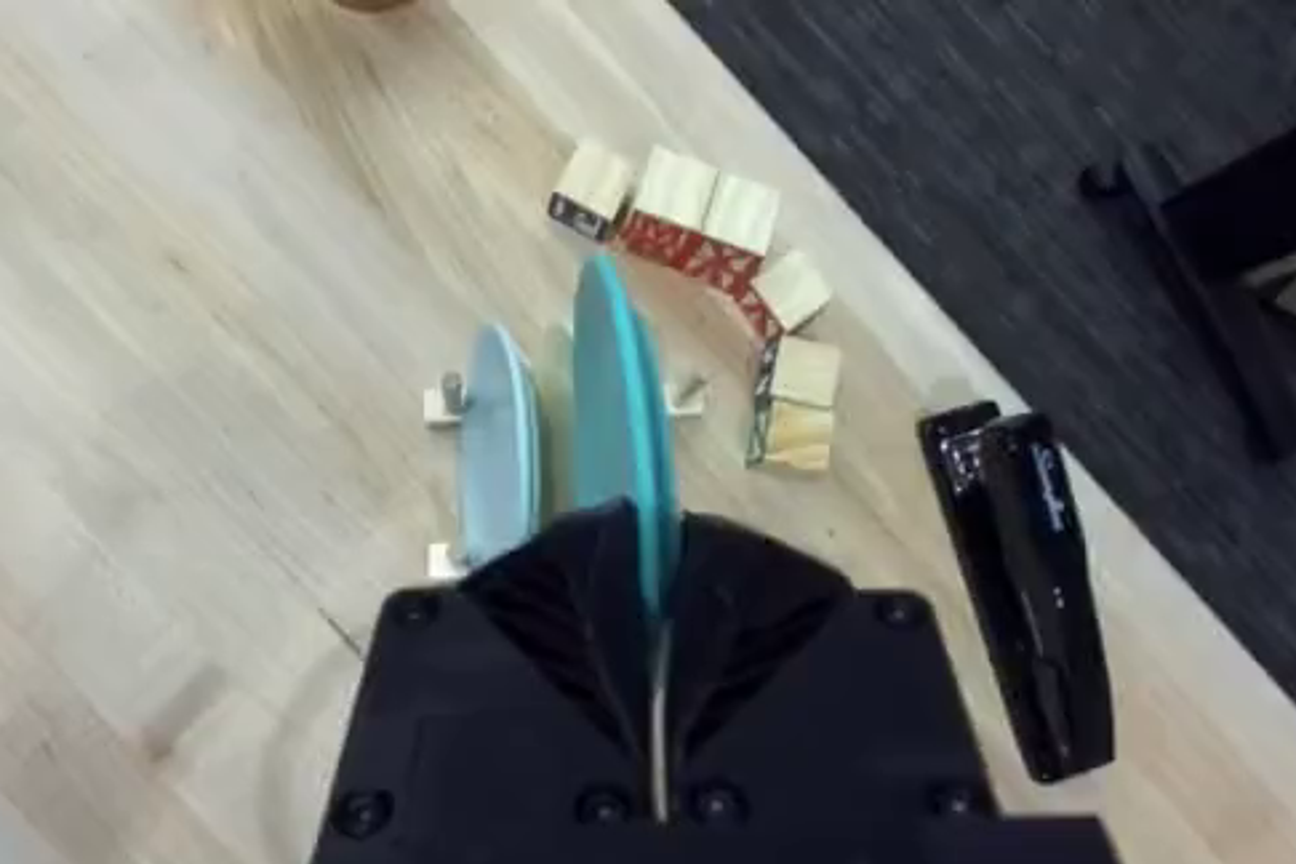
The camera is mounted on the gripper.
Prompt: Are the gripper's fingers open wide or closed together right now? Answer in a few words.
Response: Closed together

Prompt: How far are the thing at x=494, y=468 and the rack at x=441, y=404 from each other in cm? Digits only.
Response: 6.6

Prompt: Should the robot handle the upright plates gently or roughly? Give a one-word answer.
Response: Gently

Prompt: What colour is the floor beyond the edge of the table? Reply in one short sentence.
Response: The floor is dark grey.

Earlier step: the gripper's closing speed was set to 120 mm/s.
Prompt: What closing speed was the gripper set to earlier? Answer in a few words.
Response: 120 mm/s

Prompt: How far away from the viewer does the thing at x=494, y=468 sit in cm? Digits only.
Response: 37.5

